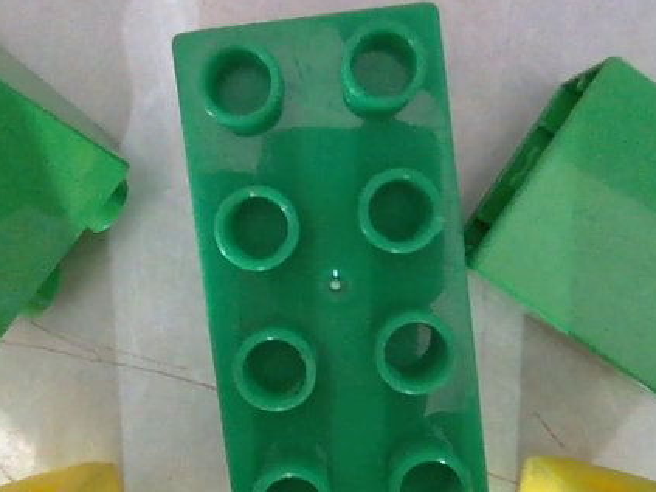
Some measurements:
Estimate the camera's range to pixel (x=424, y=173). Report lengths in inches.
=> Approximately 2.8 in.
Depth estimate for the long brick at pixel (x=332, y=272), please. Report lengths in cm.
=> 7.2 cm.
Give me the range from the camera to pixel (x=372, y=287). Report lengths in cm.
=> 7.2 cm.
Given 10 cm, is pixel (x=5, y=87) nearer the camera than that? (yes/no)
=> Yes.
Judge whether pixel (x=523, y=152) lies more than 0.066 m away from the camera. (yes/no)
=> Yes.
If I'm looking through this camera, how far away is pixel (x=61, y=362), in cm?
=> 9.1 cm, roughly.
